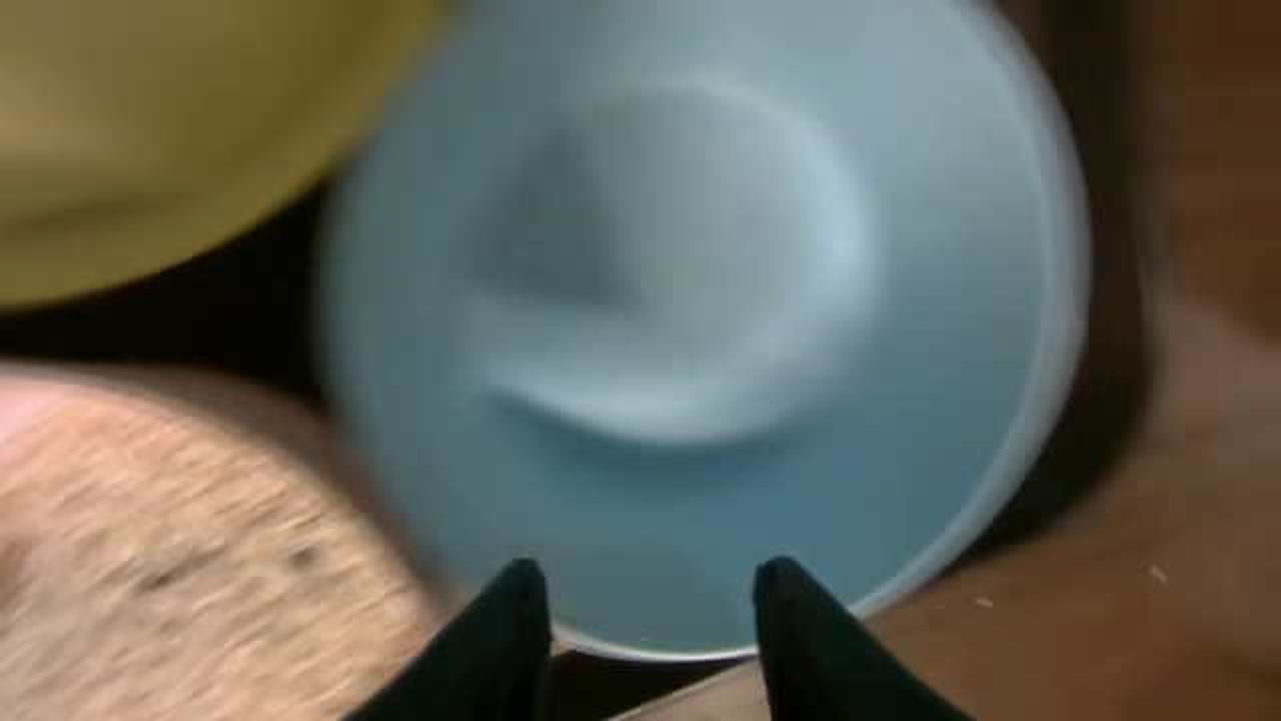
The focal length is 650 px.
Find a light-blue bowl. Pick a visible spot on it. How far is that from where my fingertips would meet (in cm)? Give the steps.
Where the fingertips would meet: at (639, 592), depth ~ 9.5 cm
Light-blue bowl: at (705, 259), depth ~ 14.2 cm
Forward = object depth - fingertip depth = 14.2 - 9.5 = 4.7 cm
Right of the fingertips ~ 1.4 cm
Down from the fingertips ~ -5.6 cm
Total distance = sqrt(forward**2 + right**2 + down**2) = sqrt(4.7**2 + 1.4**2 + (-5.6)**2) = 7.4 cm
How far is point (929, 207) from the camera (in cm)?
14.5
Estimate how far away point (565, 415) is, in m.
0.143
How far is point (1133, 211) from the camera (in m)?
0.160
